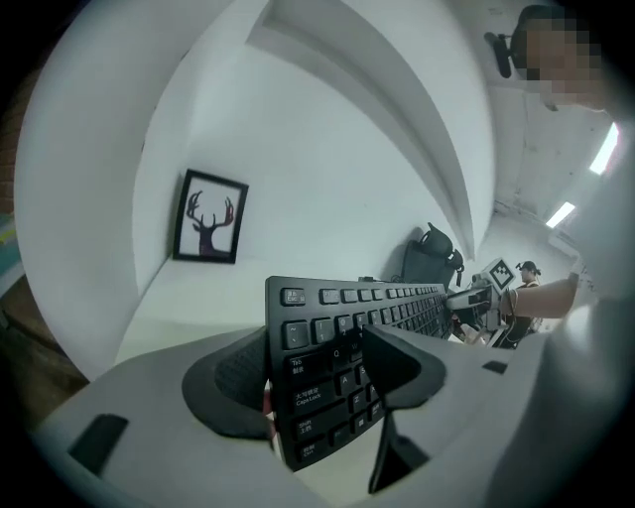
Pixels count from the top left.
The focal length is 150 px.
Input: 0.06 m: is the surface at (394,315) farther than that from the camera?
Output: yes
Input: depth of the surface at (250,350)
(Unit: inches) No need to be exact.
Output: 3 in.
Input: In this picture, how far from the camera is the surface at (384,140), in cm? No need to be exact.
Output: About 47 cm.
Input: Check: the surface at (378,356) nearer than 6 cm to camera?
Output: no
